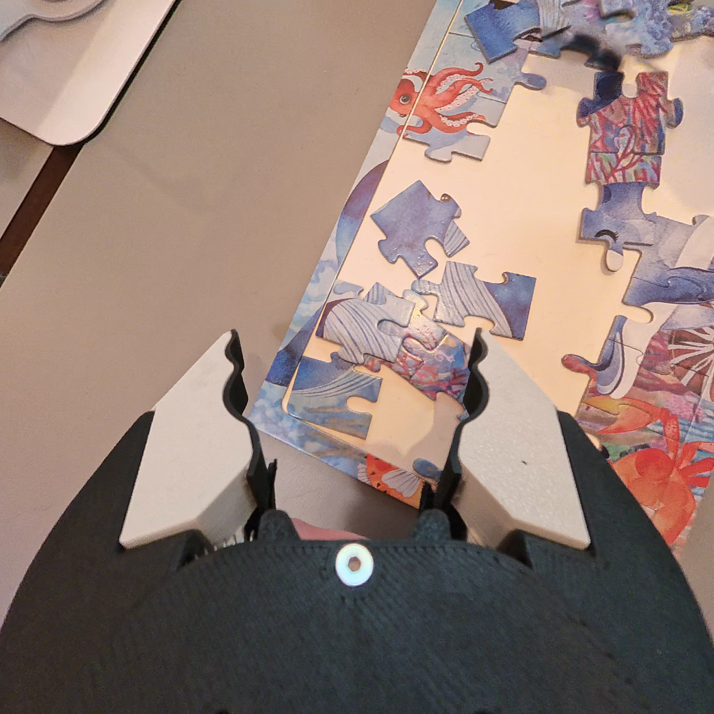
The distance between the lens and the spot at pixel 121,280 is 19cm.
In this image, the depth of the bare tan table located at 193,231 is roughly 18cm.
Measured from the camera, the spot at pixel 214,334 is 18cm away.
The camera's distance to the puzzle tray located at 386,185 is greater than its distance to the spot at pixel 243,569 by 12cm.
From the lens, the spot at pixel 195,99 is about 19cm away.
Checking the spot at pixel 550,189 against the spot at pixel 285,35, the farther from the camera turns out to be the spot at pixel 285,35.
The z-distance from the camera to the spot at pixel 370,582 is 5cm.
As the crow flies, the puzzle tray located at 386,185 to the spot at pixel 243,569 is 18cm.
